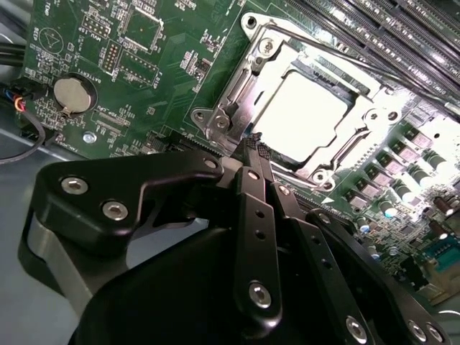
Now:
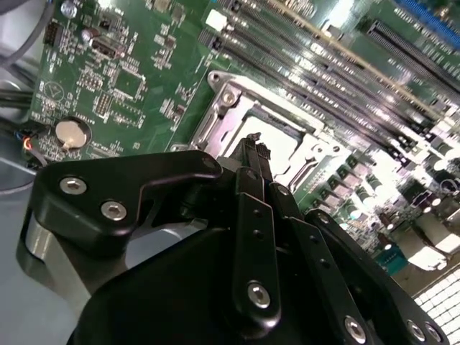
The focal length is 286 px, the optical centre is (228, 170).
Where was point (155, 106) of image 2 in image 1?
[175, 59]
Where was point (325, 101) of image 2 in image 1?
[386, 53]
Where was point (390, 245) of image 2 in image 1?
[446, 234]
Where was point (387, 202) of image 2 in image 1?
[446, 183]
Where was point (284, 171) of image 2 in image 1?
[328, 143]
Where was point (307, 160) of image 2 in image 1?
[357, 129]
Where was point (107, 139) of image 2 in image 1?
[116, 103]
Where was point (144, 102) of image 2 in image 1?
[162, 55]
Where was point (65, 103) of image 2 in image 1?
[65, 57]
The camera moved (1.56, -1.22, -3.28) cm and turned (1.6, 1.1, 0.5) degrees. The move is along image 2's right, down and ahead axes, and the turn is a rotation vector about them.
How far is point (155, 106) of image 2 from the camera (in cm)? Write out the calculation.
In image 1: (175, 59)
Lens distortion: small
Corrected for the turn = (175, 59) rotated by (-1.6, -1.1, -0.5) degrees = (169, 68)
Disparity in y = 68 − 106 = -38 px
Pixels from centre = 68 − 170 = -102 px
Depth = (focal length × move down − pixels from centre × move ahead) / disparity = (286 × (-1.22) − (-102) × (-3.28)) / (-38) = (-348.92 − 334.56) / (-38) = -683.48 / (-38) = 18.0 cm
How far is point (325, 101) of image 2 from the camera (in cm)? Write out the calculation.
In image 1: (386, 53)
Lens distortion: small
Corrected for the turn = (386, 53) rotated by (-1.6, -1.1, -0.5) degrees = (376, 62)
Disparity in x = 376 − 325 = 51 px
Pixels from centre = 376 − 228 = 148 px
Depth = (focal length × move right − pixels from centre × move ahead) / disparity = (286 × 1.56 − 148 × (-3.28)) / 51 = (446.16 − (-485.44)) / 51 = 931.6 / 51 = 18.3 cm
